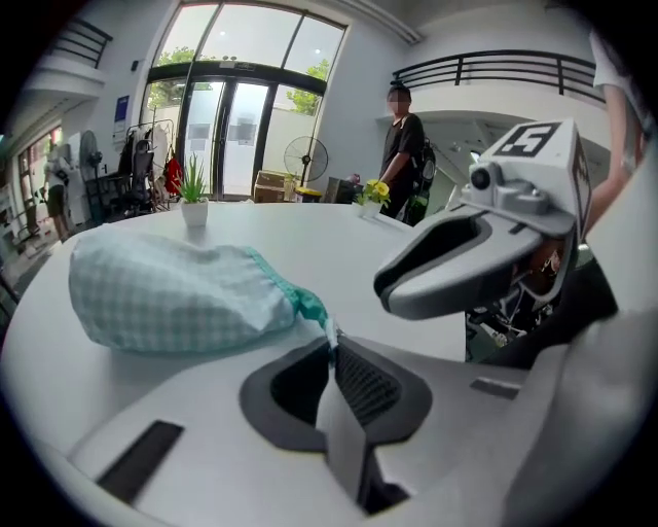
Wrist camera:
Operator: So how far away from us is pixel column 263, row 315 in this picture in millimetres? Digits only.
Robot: 116
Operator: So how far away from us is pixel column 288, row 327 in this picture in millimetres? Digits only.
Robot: 134
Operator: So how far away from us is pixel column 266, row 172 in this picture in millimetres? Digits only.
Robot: 2319
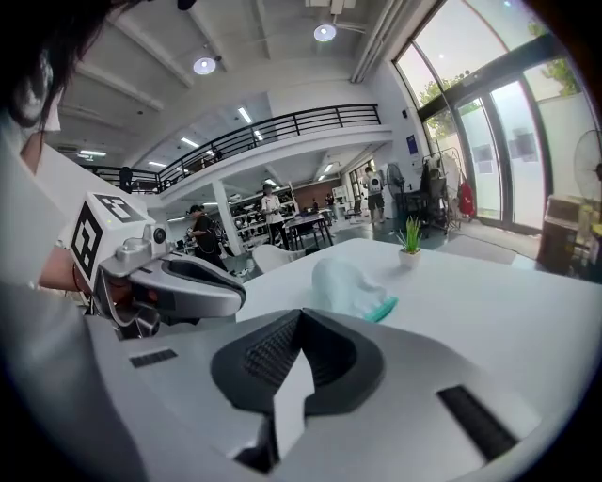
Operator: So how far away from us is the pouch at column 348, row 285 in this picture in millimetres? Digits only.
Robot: 282
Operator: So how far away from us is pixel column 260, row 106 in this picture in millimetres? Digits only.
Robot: 3109
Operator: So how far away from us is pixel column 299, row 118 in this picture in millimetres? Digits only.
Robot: 3158
